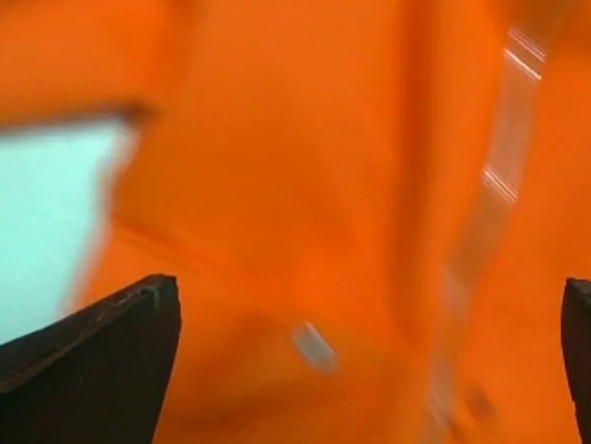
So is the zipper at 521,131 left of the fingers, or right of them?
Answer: Right
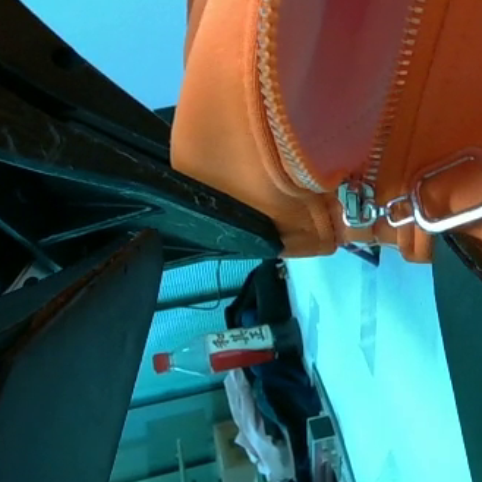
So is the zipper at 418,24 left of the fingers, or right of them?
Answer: Right
